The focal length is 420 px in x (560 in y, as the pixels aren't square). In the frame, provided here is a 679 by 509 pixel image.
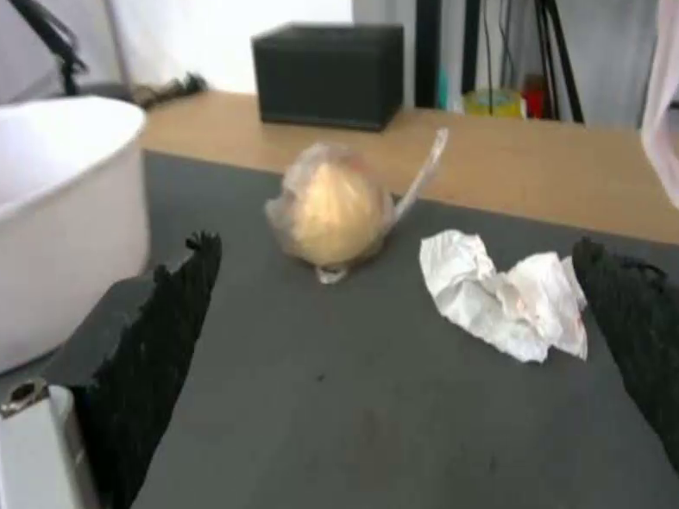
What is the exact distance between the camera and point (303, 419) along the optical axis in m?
0.234

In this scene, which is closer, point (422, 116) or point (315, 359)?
point (315, 359)

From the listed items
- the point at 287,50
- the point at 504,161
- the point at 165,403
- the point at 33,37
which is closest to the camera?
the point at 165,403

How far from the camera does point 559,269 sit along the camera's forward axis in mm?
284

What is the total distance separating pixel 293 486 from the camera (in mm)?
207

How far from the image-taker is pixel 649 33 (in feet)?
7.519

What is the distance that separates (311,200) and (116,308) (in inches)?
9.97

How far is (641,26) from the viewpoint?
231.8 centimetres

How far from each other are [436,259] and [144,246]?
0.244 m

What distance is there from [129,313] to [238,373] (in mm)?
180

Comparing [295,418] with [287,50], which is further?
[287,50]

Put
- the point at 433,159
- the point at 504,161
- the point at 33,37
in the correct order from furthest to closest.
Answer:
the point at 33,37 → the point at 504,161 → the point at 433,159

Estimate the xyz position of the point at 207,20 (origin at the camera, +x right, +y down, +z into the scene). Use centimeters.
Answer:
(-25.1, -33.4, 80.4)

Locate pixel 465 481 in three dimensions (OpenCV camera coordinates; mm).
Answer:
(63, 85, 207)

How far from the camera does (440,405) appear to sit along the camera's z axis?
0.239 m

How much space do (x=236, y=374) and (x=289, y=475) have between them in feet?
0.214

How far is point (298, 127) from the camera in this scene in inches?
24.97

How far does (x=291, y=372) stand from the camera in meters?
0.258

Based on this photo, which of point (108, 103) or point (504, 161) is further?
point (504, 161)

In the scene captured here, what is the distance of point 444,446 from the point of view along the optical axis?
0.220 m

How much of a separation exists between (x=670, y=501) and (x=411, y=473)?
0.409 ft

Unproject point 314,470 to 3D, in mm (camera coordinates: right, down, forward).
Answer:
(-13, 82, 212)

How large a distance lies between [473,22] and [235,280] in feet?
3.698
